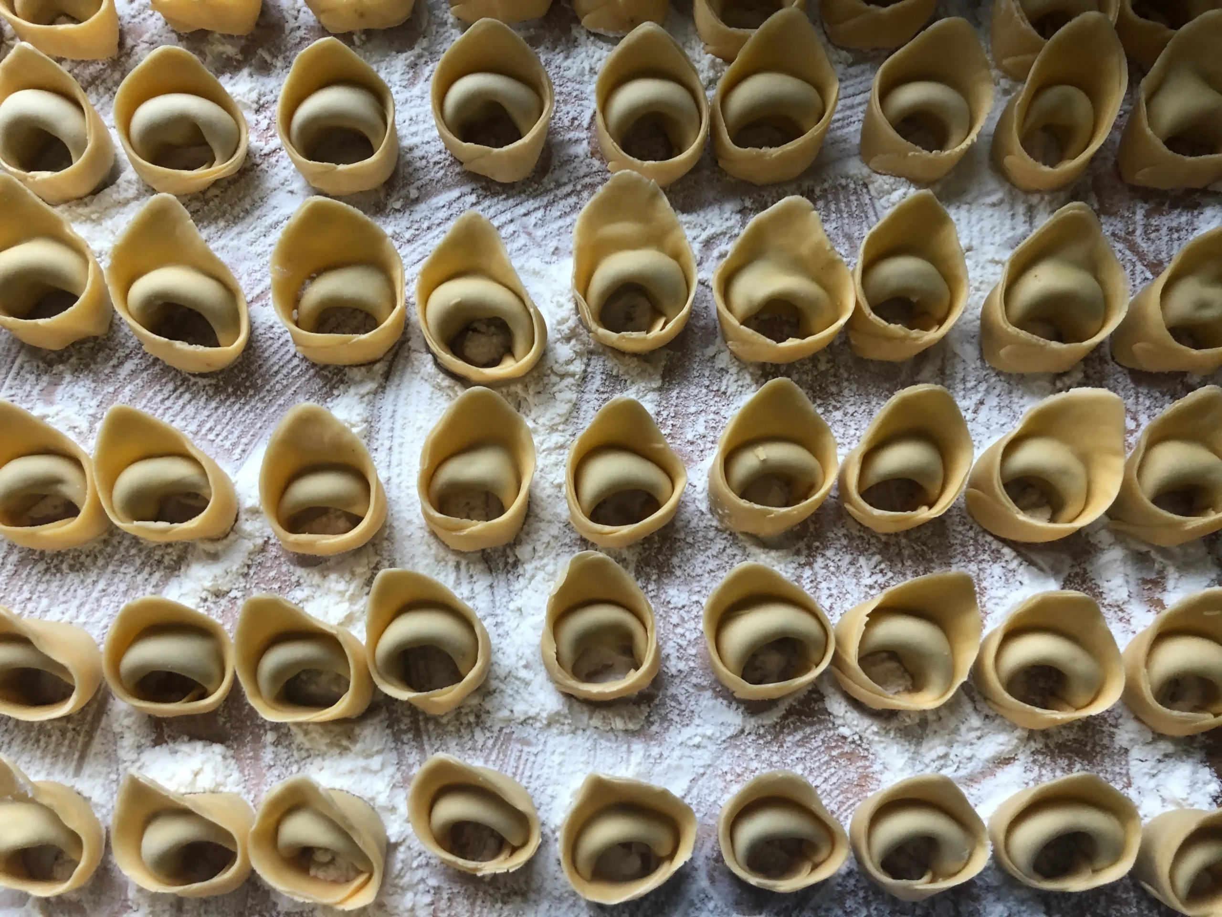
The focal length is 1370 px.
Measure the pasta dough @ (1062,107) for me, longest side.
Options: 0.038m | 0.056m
0.038m
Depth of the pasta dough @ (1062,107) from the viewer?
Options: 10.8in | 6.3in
10.8in
